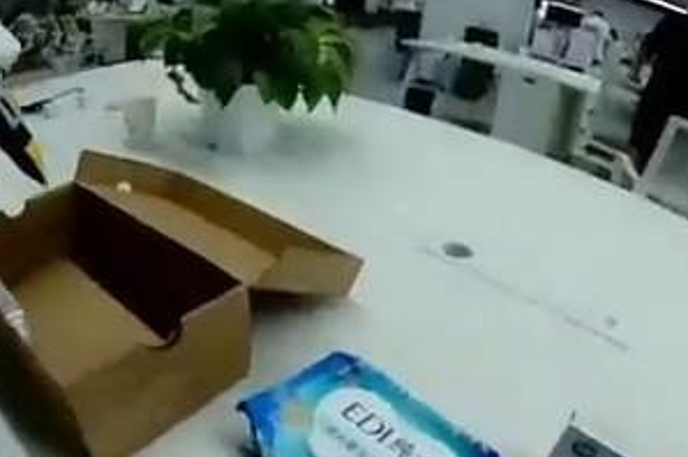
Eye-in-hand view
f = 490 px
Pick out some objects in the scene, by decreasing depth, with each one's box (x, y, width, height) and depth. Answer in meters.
1. white office chair: [573, 85, 67, 95], 2.587 m
2. white cup: [120, 97, 37, 51], 0.814 m

